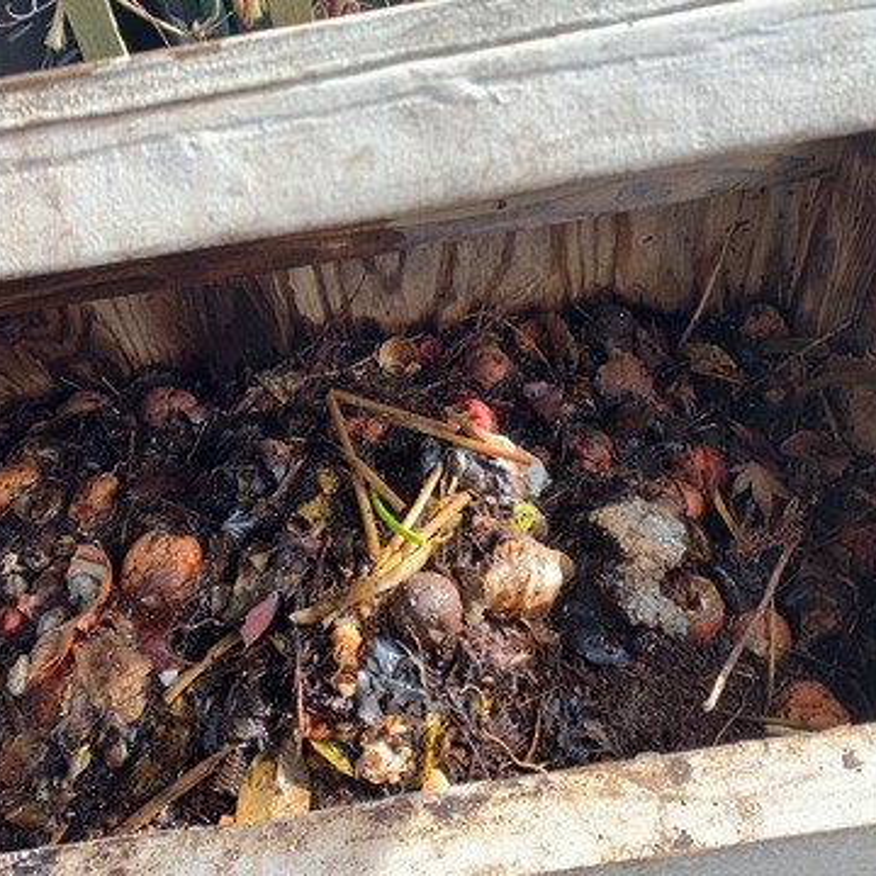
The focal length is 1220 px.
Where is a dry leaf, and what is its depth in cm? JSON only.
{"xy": [108, 680], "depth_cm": 84.7}
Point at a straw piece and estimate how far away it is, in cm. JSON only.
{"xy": [431, 429], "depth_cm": 91.5}
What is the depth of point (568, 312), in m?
1.002
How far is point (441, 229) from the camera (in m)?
0.906
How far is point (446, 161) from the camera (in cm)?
59.6
